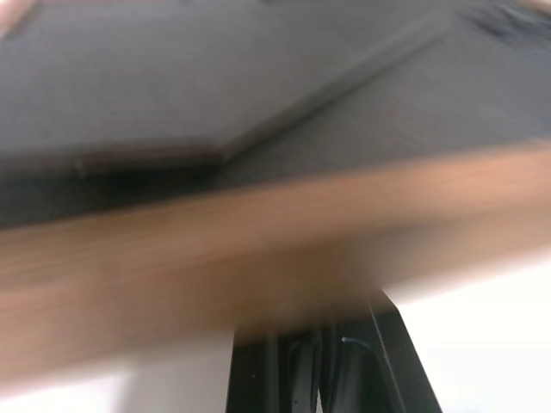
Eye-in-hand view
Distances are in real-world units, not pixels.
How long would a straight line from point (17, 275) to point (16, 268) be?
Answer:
0.2 centimetres.
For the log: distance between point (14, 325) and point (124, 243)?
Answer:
4.1 centimetres.
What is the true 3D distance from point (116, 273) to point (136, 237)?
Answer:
1.1 centimetres.
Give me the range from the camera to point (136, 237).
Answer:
10.0 centimetres.
